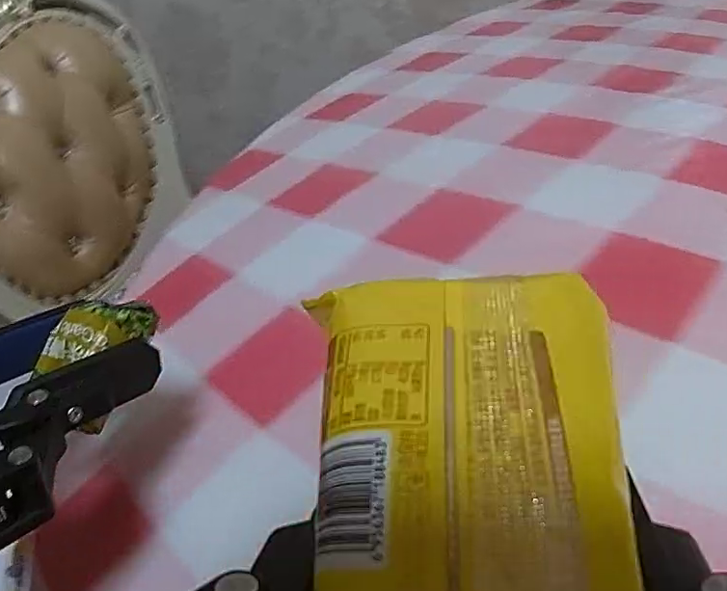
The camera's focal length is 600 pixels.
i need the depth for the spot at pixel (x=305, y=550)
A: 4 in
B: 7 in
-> A
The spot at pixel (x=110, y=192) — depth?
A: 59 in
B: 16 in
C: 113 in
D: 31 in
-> D
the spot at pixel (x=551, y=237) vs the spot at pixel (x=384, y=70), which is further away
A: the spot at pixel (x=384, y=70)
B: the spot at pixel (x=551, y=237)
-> A
